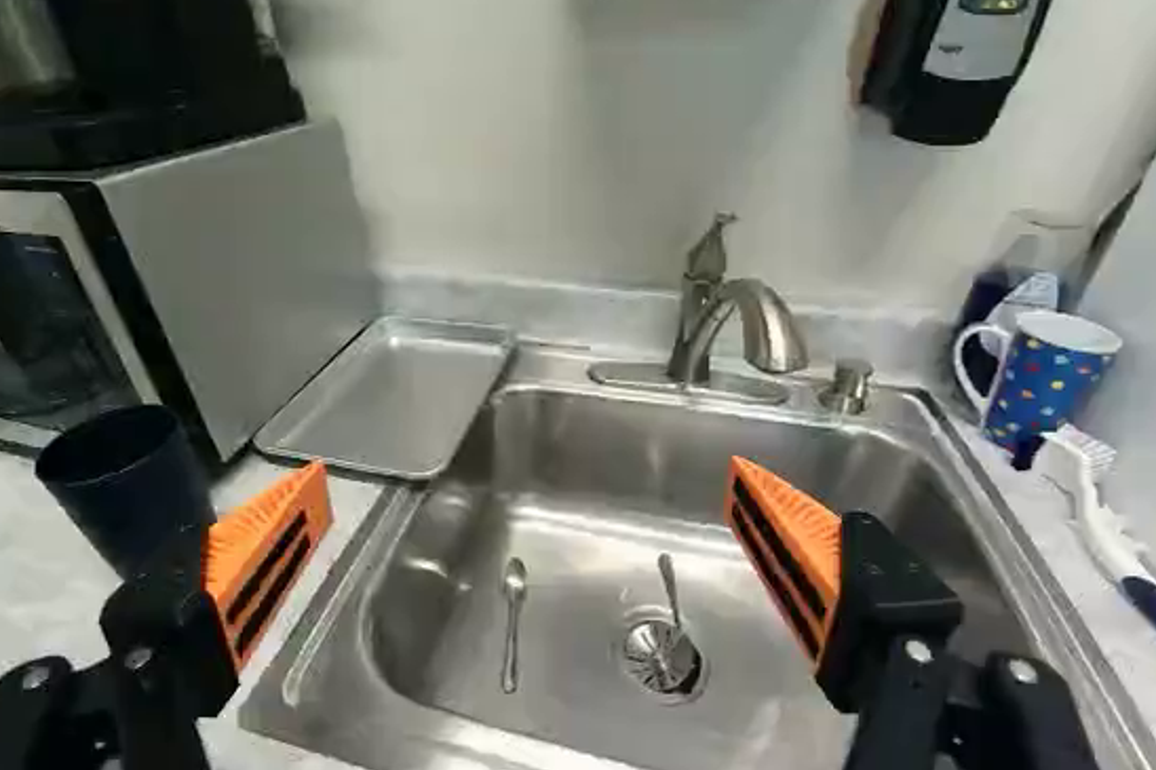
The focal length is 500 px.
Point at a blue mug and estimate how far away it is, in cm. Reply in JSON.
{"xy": [1055, 357], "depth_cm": 49.4}
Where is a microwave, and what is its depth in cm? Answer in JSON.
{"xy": [9, 306], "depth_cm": 43.2}
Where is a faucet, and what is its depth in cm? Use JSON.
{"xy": [773, 347], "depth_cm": 42.1}
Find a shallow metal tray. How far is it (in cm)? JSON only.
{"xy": [393, 401], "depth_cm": 66.1}
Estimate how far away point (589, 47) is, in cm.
60.3
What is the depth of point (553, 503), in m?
0.743
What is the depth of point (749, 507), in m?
0.161
